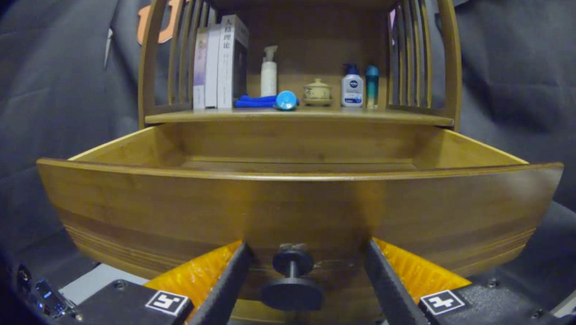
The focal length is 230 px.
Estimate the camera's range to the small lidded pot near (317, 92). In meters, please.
about 0.574 m
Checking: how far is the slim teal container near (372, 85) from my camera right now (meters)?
about 0.599 m
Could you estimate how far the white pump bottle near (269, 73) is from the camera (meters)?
about 0.592 m
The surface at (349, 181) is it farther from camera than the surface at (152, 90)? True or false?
false
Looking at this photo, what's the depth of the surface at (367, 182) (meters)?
about 0.128 m
